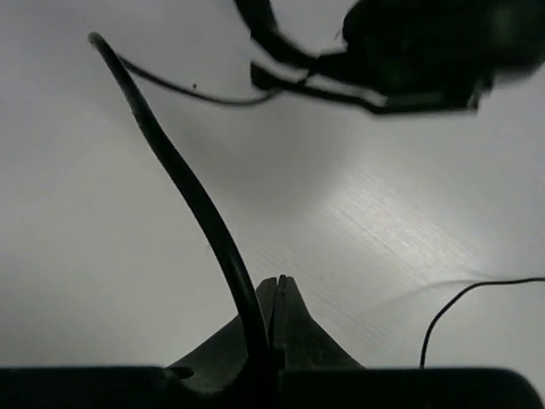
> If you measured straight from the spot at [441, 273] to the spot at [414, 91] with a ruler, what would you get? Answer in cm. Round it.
Just about 26 cm.
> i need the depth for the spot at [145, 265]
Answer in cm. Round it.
Approximately 39 cm.
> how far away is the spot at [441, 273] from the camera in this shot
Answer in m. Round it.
0.41 m, roughly.
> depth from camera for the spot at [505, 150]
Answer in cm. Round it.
That's 42 cm.
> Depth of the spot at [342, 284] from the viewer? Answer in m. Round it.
It's roughly 0.40 m from the lens.
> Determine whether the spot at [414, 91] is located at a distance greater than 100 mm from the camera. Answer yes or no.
yes
